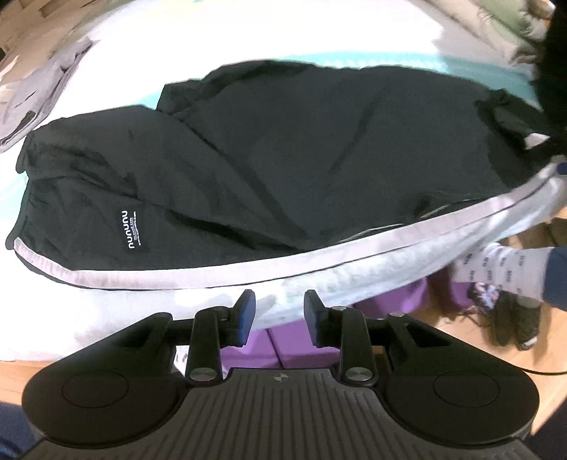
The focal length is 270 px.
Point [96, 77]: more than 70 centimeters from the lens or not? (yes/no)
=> No
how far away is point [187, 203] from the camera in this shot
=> 19.0 centimeters
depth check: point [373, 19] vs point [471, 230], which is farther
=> Point [373, 19]
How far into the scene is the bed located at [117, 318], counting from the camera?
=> 17.1 centimeters
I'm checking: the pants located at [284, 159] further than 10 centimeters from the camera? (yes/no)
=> Yes
